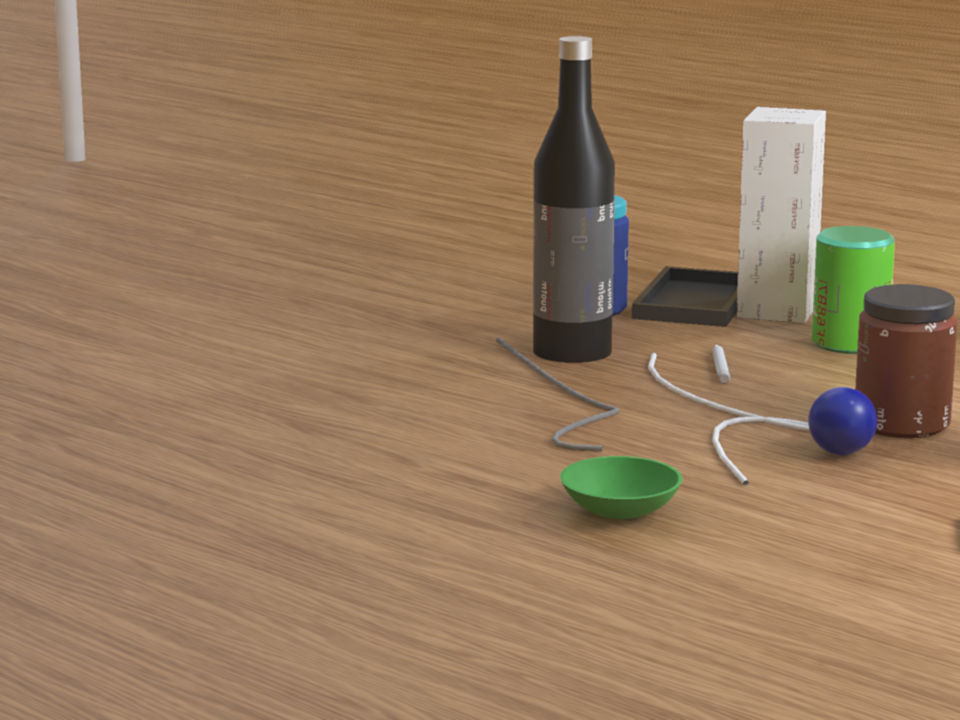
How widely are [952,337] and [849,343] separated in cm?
24.3

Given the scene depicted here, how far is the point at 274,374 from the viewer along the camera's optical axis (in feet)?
6.68

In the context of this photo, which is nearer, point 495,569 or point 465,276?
point 495,569

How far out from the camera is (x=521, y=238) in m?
2.52

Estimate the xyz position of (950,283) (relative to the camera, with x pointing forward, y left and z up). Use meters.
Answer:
(2.331, -0.502, 0.082)

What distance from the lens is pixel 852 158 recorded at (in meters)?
2.93

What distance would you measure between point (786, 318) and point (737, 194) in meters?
0.56

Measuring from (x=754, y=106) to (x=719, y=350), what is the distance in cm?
128.1

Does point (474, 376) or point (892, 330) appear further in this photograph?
point (474, 376)

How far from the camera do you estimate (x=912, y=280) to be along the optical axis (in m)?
2.34

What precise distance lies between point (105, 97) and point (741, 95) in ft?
3.21

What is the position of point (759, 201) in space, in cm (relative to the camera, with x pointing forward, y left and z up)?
(216.6, -27.7, 15.7)

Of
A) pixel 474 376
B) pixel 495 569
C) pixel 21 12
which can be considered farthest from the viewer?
pixel 21 12

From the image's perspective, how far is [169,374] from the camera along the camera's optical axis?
203.6cm

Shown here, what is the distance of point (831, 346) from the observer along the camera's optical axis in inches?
82.38

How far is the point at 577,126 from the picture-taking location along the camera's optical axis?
6.609 ft

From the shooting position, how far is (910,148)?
2989mm
